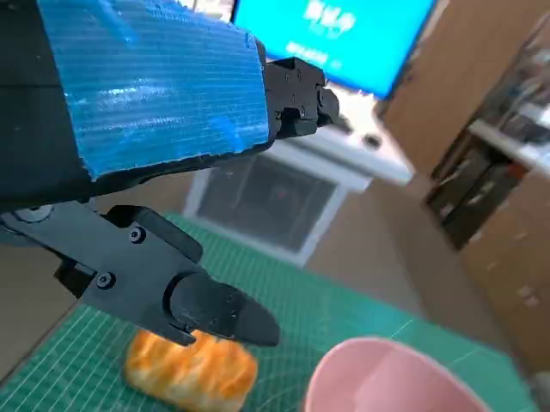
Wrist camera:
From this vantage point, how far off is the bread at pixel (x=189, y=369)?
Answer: About 0.26 m
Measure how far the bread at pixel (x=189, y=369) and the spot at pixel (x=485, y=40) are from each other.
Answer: About 2.85 m
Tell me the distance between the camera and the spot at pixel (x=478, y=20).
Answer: About 2.27 m
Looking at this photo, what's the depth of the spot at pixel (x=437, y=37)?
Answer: About 2.40 m
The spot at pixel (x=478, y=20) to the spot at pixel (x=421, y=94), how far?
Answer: About 0.57 m
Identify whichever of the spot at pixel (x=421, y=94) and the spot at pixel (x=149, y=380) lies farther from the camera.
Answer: The spot at pixel (x=421, y=94)
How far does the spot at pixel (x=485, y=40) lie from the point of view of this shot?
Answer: About 2.30 m
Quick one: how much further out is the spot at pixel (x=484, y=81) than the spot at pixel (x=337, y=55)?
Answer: About 1.48 m
